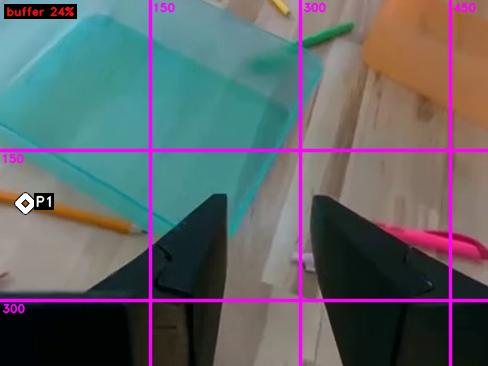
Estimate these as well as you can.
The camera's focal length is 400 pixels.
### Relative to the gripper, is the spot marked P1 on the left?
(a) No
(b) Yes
b

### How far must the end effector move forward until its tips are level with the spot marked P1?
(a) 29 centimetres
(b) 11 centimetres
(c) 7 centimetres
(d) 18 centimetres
d

